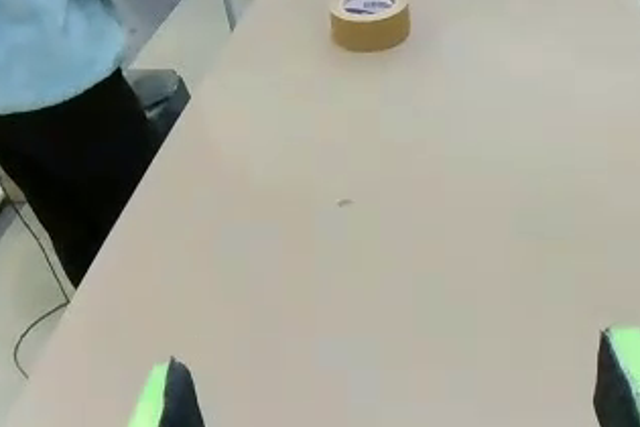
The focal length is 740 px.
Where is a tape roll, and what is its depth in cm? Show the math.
Pixel: (368, 19)
Opposite edges: (332, 20), (409, 20)
Size in the image = 409 - 332 = 77 px
True size ≈ 10.4 cm
Distance from the camera = focal length * true size / size in the image = 740 * 10.4 / 77 = 99.9 cm
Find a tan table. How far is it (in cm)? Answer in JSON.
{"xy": [470, 267], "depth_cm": 67.0}
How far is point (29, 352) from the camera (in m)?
1.725
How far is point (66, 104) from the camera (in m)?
1.063
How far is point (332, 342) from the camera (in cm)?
62.0
